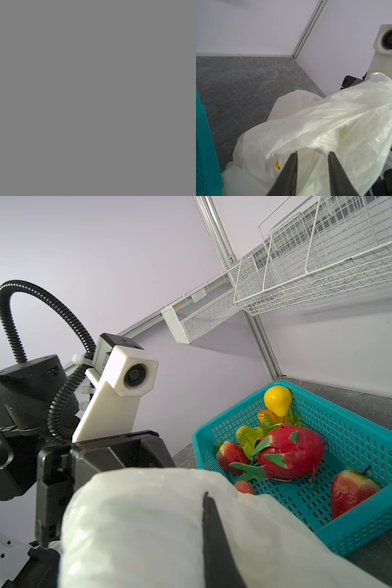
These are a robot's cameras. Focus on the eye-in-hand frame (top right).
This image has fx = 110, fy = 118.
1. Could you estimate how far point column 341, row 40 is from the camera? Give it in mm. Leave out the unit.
604
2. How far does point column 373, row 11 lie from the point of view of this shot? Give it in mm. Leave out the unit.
482
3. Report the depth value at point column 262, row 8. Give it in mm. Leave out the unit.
469
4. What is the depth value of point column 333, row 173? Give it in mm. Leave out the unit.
67
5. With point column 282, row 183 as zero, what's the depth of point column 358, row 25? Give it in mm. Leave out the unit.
472
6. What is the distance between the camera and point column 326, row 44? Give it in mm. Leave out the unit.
666
